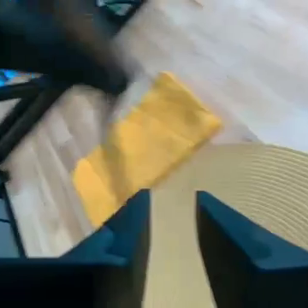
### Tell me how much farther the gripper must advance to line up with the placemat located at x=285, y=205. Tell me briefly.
Around 16.2 cm forward.

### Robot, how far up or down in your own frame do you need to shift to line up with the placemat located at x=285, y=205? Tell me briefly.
A correction of 9.7 cm down.

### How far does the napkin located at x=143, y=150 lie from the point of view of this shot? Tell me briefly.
Around 39.9 cm.

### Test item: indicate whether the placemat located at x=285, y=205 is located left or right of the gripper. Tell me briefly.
That's right.

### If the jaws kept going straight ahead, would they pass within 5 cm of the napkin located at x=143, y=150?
No.

